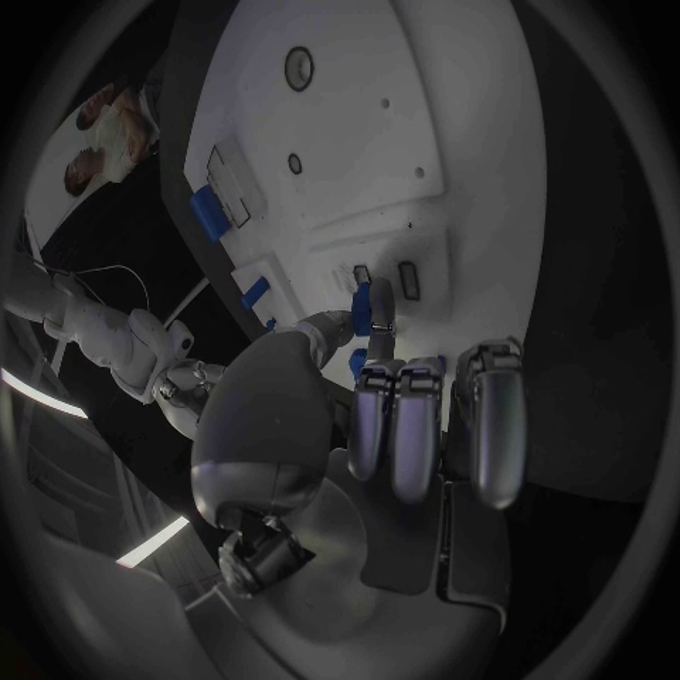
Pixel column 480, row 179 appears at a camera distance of 6.4 cm.
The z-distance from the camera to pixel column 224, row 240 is 25.8 cm.
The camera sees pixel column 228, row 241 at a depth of 25.2 cm.
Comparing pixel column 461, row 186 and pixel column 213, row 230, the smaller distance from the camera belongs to pixel column 461, row 186.
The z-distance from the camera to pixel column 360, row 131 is 7.5 cm.
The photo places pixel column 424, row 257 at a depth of 10.0 cm.
